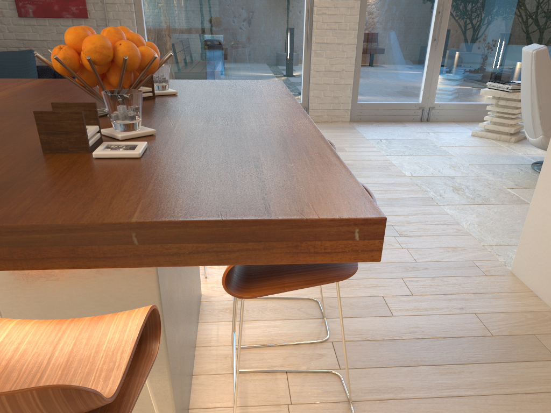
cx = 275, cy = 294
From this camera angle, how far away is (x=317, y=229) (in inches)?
26.9

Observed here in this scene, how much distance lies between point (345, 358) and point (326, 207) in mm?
897

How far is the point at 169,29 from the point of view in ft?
17.8

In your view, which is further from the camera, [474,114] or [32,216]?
[474,114]

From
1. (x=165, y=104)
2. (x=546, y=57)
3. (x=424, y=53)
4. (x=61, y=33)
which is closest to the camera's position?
(x=165, y=104)

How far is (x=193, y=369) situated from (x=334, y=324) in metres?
0.65

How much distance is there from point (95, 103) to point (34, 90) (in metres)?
0.95

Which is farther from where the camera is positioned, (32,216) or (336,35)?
(336,35)

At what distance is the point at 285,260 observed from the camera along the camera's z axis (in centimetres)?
70

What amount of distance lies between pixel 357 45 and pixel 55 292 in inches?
222

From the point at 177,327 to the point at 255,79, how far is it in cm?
519

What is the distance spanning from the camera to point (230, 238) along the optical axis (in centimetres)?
68

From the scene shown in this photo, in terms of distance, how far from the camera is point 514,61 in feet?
19.4

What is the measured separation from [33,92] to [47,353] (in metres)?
1.29

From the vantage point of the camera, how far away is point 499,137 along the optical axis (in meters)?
5.24

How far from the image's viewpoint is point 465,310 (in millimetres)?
2186

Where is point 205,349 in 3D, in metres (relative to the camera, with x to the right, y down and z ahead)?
(-0.28, 0.22, 1.90)

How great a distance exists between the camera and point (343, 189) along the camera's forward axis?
31.2 inches

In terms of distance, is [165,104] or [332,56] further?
[332,56]

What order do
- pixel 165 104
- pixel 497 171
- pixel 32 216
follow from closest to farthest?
1. pixel 32 216
2. pixel 165 104
3. pixel 497 171

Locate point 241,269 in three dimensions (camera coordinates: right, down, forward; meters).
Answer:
(-0.09, -0.07, 1.25)

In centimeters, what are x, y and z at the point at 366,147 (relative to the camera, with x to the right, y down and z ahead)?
(95, -154, 491)

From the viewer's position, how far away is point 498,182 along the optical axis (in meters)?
3.90
